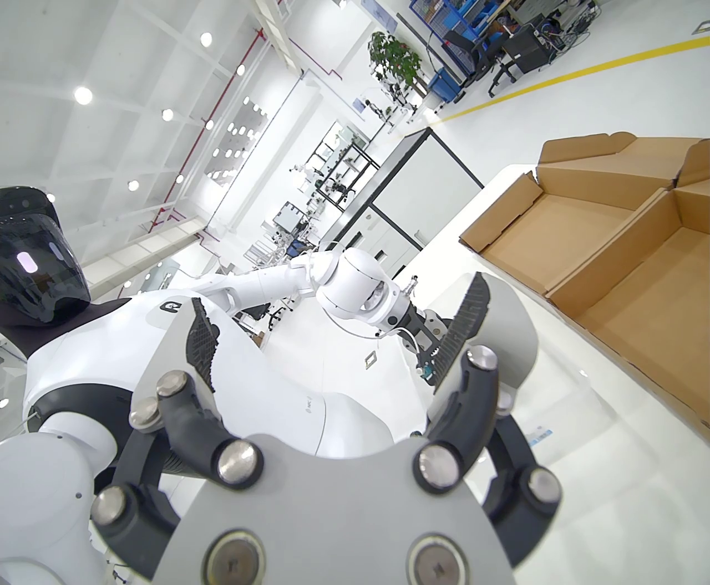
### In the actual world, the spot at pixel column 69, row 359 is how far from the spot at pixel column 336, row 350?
2.598 meters

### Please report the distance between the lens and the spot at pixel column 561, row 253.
Depth: 0.471 meters.

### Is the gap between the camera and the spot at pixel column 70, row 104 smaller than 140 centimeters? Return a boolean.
false

